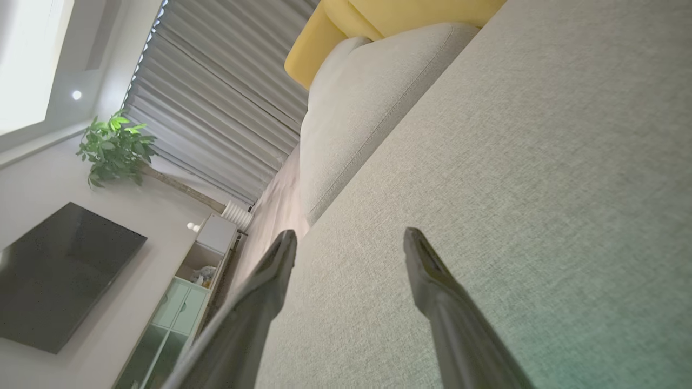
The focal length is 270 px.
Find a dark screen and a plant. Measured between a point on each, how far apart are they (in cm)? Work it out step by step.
Dark screen: at (60, 275), depth ≈ 188.9 cm
Plant: at (114, 148), depth ≈ 266.7 cm
Gap in the image plane ≈ 116.5 cm
Depth gap = 266.7 - 188.9 = 77.8 cm
Distance = √(gap in the image plane² + depth gap²) = √(116.5² + 77.8²) = 140.1 cm
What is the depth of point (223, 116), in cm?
345.5
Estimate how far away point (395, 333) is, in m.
0.182
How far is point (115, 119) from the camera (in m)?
2.782
